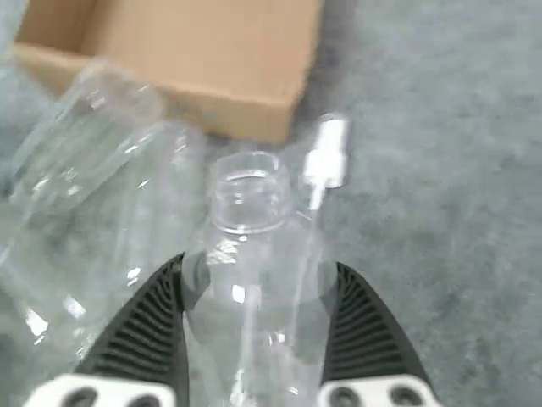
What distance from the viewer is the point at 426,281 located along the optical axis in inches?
8.97

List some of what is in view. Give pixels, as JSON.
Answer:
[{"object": "held bottle", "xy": [246, 213]}]

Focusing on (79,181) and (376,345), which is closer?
(376,345)

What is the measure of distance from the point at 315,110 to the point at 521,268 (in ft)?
0.523

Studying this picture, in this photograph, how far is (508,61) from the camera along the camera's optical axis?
26.9cm

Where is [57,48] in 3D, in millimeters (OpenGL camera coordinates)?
(-150, 105, -259)

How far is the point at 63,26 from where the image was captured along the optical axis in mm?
262

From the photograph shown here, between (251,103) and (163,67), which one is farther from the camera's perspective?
(163,67)

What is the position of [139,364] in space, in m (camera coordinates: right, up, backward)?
(-0.031, -0.036, -0.086)

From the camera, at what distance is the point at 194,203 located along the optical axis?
24.5 centimetres

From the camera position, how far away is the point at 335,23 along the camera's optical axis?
0.277 metres

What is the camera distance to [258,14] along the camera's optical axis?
296 millimetres

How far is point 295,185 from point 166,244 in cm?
8.9

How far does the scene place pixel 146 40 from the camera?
292 mm

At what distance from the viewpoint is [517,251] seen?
23.1cm

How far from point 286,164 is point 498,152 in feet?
0.448

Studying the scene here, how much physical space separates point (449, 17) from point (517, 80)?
67mm
